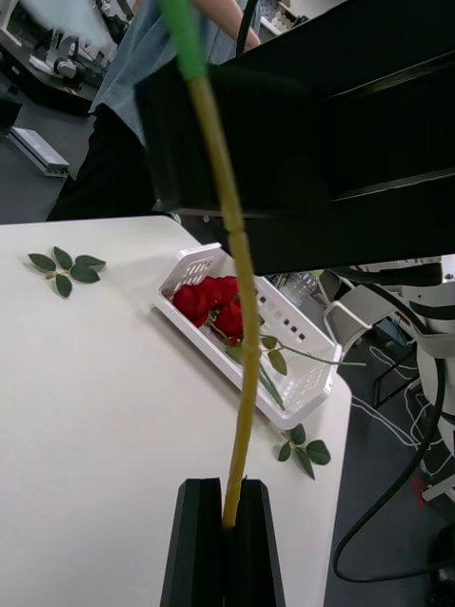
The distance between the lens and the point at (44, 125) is 2888 mm.
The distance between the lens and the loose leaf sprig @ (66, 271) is 626 mm.
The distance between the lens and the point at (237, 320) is 740 mm.
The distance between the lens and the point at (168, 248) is 939 mm.
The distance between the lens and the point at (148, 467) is 460 mm.
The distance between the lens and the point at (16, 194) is 2026 mm.
